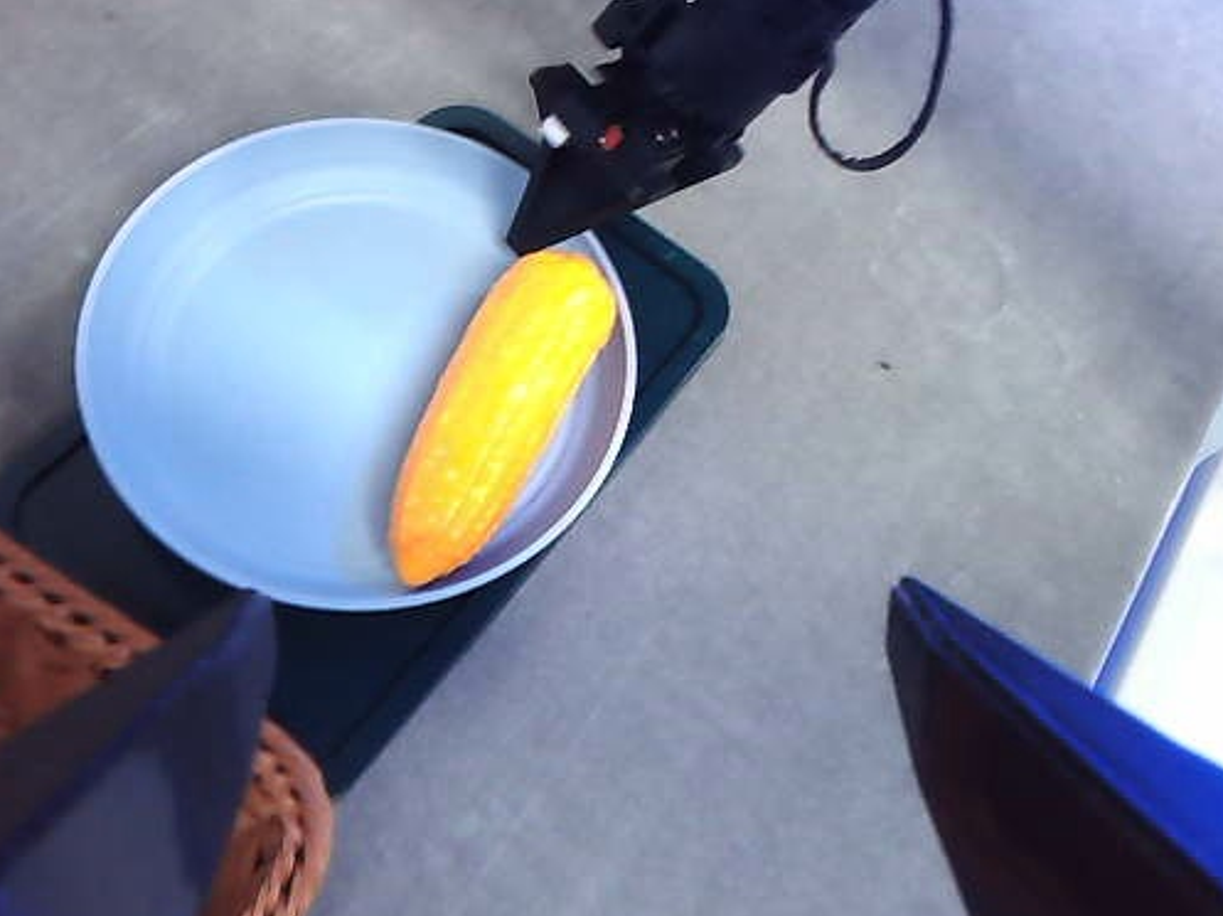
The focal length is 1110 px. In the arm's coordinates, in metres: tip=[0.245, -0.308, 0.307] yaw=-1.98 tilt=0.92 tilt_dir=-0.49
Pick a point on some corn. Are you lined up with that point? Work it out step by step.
Corn: pixel (542, 326)
Going straight down, the gripper lands at: (500, 904)
Error right in the picture ≈ 0.007 m
Error up in the picture ≈ 0.190 m
Picture right, in the arm's axes = (cos(yaw), sin(yaw)) = (cos(-1.98), sin(-1.98)) = (-0.398, -0.917)
Picture up, in the arm's axes = (-sin(yaw), cos(yaw)) = (0.917, -0.398)
Move = error right × picture right + error up × picture up = 0.007 × (-0.398, -0.917) + 0.190 × (0.917, -0.398) = (0.171, -0.082) m
Target = tip + move = (0.245, -0.308) + (0.171, -0.082) = (0.416, -0.390) m
Distance to move = √(0.171² + (-0.082)²) = 0.190 m
Lined up (within 0.02 m)? 0.190 ≥ 0.02, so no
